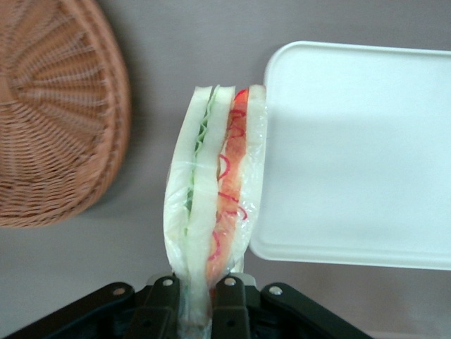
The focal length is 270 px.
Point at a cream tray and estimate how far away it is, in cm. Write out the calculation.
Location: (360, 155)
Edge pixels: (350, 264), (362, 46)
Apparent span = √((362 - 350)² + (264 - 46)²) = 218 px
Actual span ≈ 27.0 cm
Depth = focal length · actual span / apparent span = 270 · 27.0 / 218 = 33.4 cm
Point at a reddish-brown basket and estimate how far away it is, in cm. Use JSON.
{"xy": [53, 112], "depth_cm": 29.9}
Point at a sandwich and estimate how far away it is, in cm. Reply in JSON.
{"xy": [215, 191], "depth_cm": 13.0}
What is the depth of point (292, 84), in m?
0.292
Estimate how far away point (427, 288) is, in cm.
38.7
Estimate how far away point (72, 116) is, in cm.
30.0
